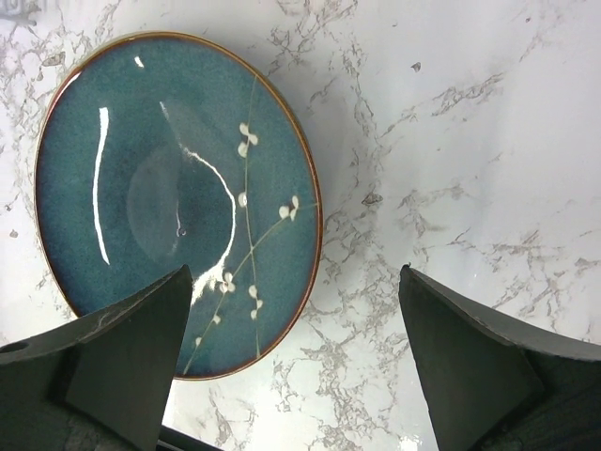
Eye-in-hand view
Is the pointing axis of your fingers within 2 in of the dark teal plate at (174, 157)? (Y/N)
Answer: N
